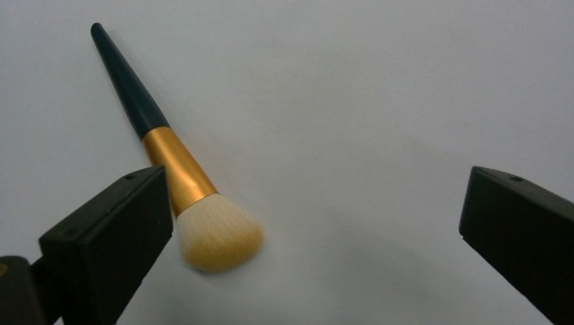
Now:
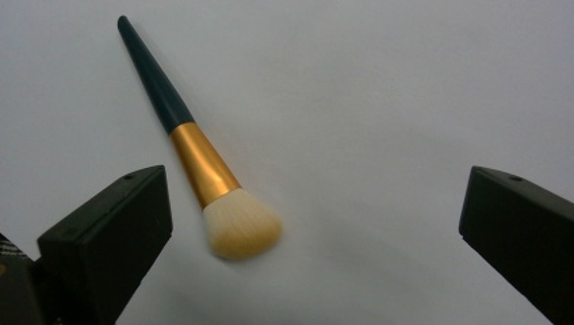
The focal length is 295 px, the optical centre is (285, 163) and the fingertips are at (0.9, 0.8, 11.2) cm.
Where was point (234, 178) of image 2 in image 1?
[211, 183]
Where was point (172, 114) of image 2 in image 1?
[145, 119]
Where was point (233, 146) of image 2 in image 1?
[211, 151]
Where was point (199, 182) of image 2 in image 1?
[173, 187]
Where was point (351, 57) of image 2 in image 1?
[334, 58]
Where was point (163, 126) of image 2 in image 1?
[135, 131]
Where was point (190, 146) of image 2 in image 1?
[163, 151]
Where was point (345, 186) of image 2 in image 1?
[331, 189]
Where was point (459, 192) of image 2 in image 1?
[456, 199]
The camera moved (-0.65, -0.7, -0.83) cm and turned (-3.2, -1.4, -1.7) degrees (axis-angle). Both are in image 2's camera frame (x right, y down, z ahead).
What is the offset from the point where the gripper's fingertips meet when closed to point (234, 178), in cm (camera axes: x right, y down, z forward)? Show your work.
Match in image 1: (211, 183)
Lens distortion: small
Without the rotation = (211, 183) rotated by (3.2, 1.4, 1.7) degrees = (218, 164)
Shift in x = 218 - 234 = -16 px
Pixels from centre = 218 - 285 = -67 px
Depth = (focal length * move right - pixels from centre * move ahead) / shift = (295 * (-0.65) - (-67) * (-0.83)) / (-16) = (-191.75 - 55.61) / (-16) = -247.36 / (-16) = 15.5 cm
Right of the camera = (x - centre x) * depth / focal length = (234 - 285) * 15.5 / 295 = -2.7 cm
Down from the camera = (y - centre y) * depth / focal length = (178 - 163) * 15.5 / 295 = 0.8 cm
Offset = (right, down, depth) - fingertips = (-2.7, 0.8, 15.5) - (0.9, 0.8, 11.2) = (-3.6, 0.0, 4.3) cm
Would closing now pinch that exact spot? no
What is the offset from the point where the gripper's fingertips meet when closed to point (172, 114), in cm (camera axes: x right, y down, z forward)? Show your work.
Match in image 1: (145, 119)
Lens distortion: small
Without the rotation = (145, 119) rotated by (3.2, 1.4, 1.7) degrees = (154, 99)
Shift in x = 154 - 172 = -18 px
Pixels from centre = 154 - 285 = -131 px
Depth = (focal length * move right - pixels from centre * move ahead) / shift = (295 * (-0.65) - (-131) * (-0.83)) / (-18) = (-191.75 - 108.73) / (-18) = -300.48 / (-18) = 16.7 cm
Right of the camera = (x - centre x) * depth / focal length = (172 - 285) * 16.7 / 295 = -6.4 cm
Down from the camera = (y - centre y) * depth / focal length = (114 - 163) * 16.7 / 295 = -2.8 cm
Offset = (right, down, depth) - fingertips = (-6.4, -2.8, 16.7) - (0.9, 0.8, 11.2) = (-7.3, -3.6, 5.5) cm
Would closing now pinch that exact spot? no
